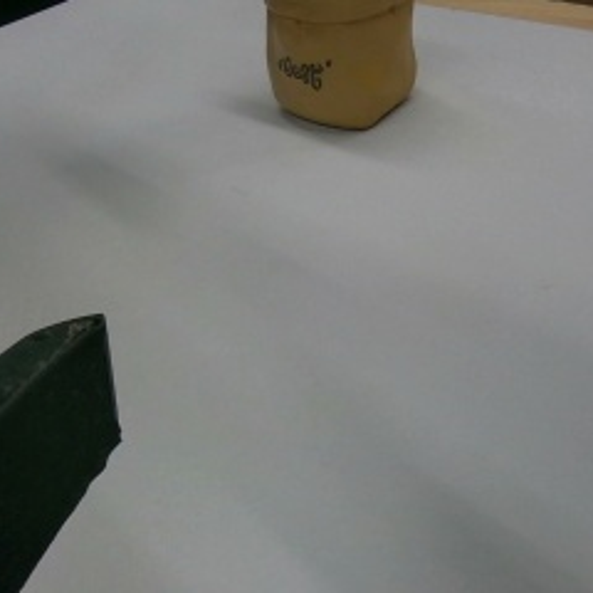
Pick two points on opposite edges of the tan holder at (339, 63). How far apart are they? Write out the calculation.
True size ≈ 8.2 cm
Edge pixels: (268, 65), (416, 65)
Size in the image = 416 - 268 = 148 px
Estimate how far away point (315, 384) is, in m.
0.184
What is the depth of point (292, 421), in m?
0.175
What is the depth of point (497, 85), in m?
0.311
